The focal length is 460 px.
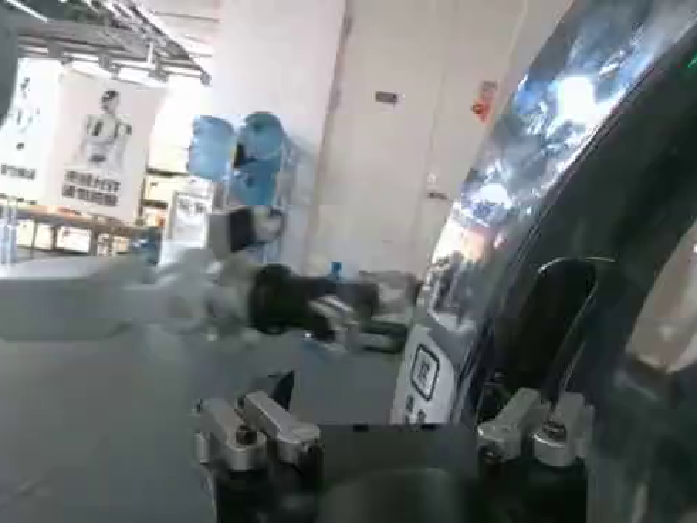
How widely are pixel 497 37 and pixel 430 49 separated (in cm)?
44.8

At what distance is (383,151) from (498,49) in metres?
1.018

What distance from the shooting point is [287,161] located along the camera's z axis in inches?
122.52

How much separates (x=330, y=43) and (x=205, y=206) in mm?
1385

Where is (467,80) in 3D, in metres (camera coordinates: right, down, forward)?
(0.808, -1.221, 3.111)

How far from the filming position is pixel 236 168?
2.878m

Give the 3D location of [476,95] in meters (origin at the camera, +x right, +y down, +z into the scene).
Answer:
(0.867, -1.118, 3.115)

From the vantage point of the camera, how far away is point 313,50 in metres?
3.163

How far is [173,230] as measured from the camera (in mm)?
2951

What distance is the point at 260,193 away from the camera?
2.947 meters

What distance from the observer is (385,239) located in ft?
10.611

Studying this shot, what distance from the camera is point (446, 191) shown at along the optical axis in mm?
3183

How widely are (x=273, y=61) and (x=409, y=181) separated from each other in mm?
1237

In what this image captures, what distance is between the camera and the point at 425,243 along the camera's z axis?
321.9cm

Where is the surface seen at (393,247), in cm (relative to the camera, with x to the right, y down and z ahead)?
(32.0, -9.3, 323.4)

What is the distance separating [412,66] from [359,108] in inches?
17.82

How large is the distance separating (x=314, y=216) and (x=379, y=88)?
97.7cm

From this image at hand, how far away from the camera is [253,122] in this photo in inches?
111.72
